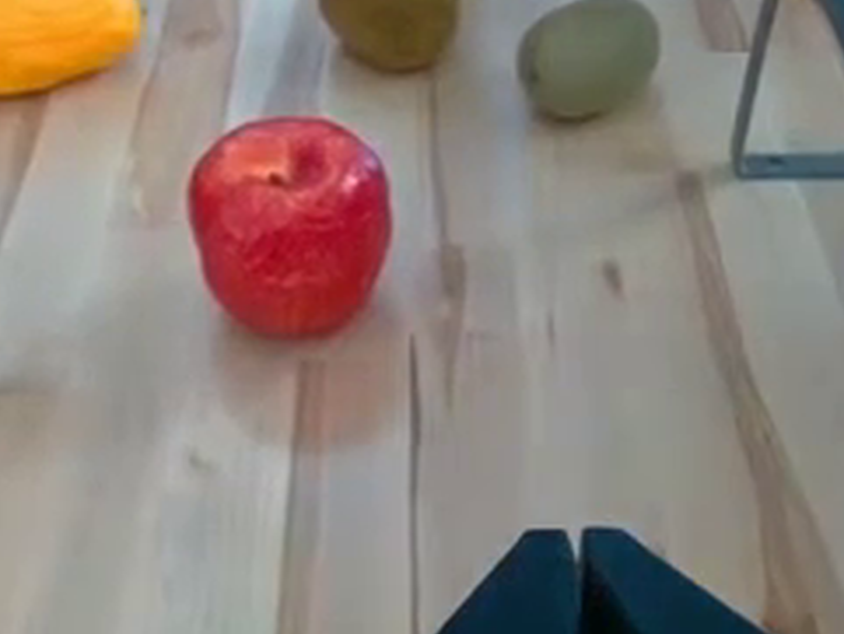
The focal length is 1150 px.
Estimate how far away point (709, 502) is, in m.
0.40
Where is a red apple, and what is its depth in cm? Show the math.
Pixel: (292, 180)
Opposite edges: (290, 120), (290, 334)
Size in the image = 334 - 120 = 214 px
True size: about 7.8 cm
Distance = focal length * true size / size in the image = 1150 * 7.8 / 214 = 41.9 cm
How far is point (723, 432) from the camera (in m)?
0.42
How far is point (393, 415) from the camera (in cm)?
42.4
